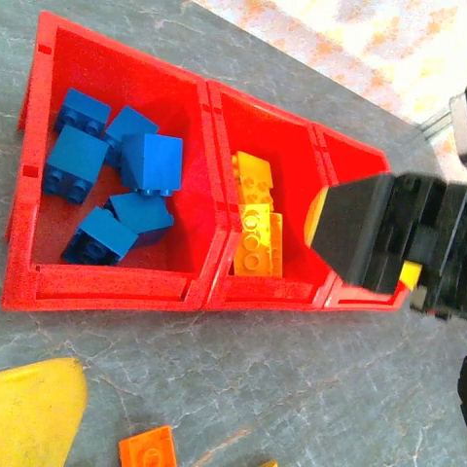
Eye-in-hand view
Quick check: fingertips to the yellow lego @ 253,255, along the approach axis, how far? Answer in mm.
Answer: 209 millimeters
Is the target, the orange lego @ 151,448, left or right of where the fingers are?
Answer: Left
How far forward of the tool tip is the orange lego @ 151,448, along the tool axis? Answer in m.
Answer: 0.077 meters
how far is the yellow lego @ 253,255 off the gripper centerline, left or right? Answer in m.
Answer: 0.014 meters to the left
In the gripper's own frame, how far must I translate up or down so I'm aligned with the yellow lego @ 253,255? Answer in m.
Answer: 0.082 meters down
